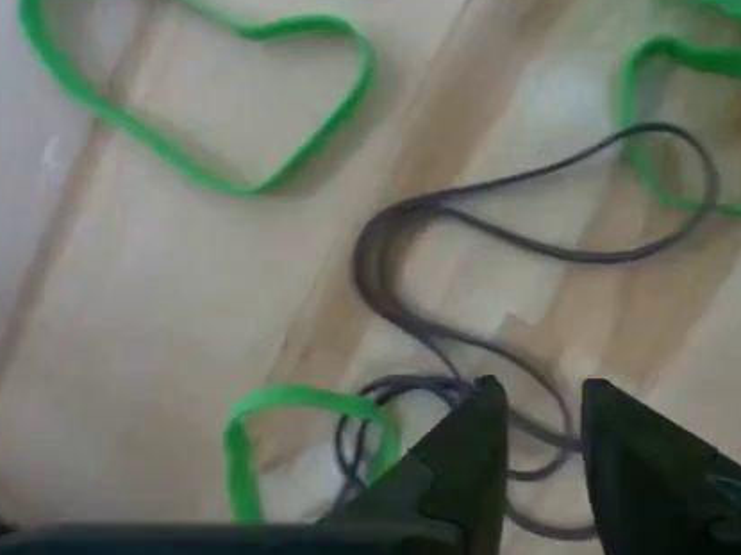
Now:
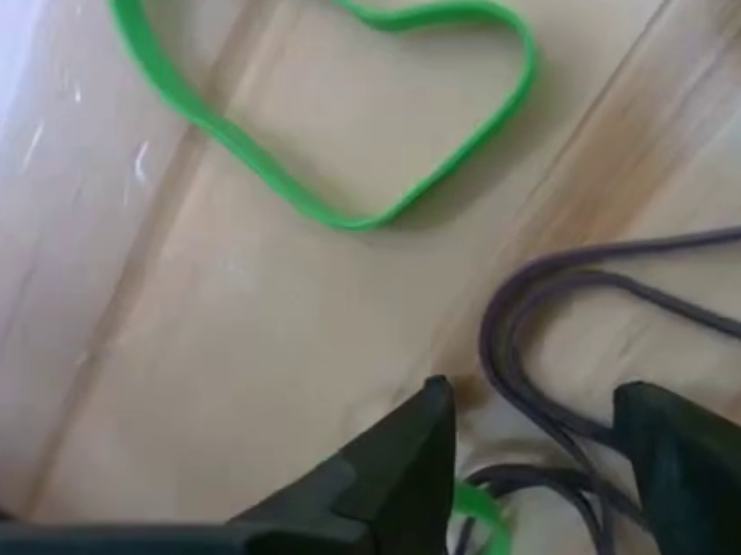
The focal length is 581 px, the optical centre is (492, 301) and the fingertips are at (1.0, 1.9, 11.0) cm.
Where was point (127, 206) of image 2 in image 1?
[42, 191]
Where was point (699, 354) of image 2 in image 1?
[520, 269]
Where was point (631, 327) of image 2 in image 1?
[470, 251]
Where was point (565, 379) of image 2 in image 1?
[426, 298]
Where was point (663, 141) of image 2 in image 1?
[474, 111]
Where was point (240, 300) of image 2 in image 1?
[150, 260]
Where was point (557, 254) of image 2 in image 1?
[406, 200]
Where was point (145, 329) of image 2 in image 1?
[66, 293]
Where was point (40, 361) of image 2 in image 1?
out of view
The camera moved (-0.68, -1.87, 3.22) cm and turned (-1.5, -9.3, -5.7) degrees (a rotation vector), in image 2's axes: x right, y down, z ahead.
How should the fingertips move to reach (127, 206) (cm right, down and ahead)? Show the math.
Match in image 1: (42, 191)
Lens distortion: small
With the camera's turn undone = (42, 191) rotated by (1.5, 9.3, 5.7) degrees = (187, 151)
Parallax in x = 187 − 127 = 60 px
Pixels from centre = 187 − 492 = -305 px
Depth = (focal length × move right − pixels from centre × move ahead) / parallax = (581 × (-0.68) − (-305) × 3.22) / 60 = (-395.08 − (-982.1)) / 60 = 587.02 / 60 = 9.8 cm
Right of the camera = (x − centre x) × depth / focal length = (127 − 492) × 9.8 / 581 = -6.2 cm
Down from the camera = (y − centre y) × depth / focal length = (206 − 301) × 9.8 / 581 = -1.6 cm
From the fingertips = (right, down, depth) − fingertips = (-6.2, -1.6, 9.8) − (1.0, 1.9, 11.0) = (-7.2, -3.5, -1.2) cm
Between the fingers? no
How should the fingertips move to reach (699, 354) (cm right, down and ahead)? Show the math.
Match in image 1: (520, 269)
Lens distortion: small
With the camera's turn undone = (520, 269) rotated by (1.5, 9.3, 5.7) degrees = (620, 261)
Parallax in y = 261 − 354 = -93 px
Pixels from centre = 261 − 301 = -40 px
Depth = (focal length × move down − pixels from centre × move ahead) / parallax = (581 × (-1.87) − (-40) × 3.22) / (-93) = (-1086.47 − (-128.8)) / (-93) = -957.67 / (-93) = 10.3 cm
Right of the camera = (x − centre x) × depth / focal length = (699 − 492) × 10.3 / 581 = 3.7 cm
Down from the camera = (y − centre y) × depth / focal length = (354 − 301) × 10.3 / 581 = 0.9 cm
From the fingertips = (right, down, depth) − fingertips = (3.7, 0.9, 10.3) − (1.0, 1.9, 11.0) = (2.7, -1.0, -0.7) cm
Between the fingers? maybe
